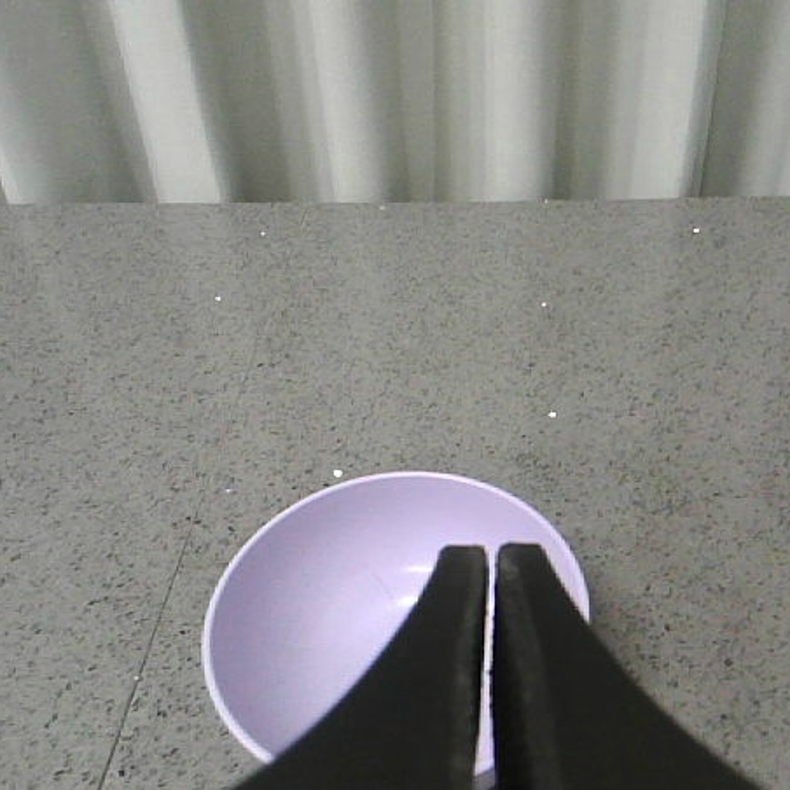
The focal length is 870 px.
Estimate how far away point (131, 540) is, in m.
0.406
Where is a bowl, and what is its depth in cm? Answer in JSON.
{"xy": [322, 586], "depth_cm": 34.8}
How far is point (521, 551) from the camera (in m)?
0.113
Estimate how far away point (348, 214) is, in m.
0.659
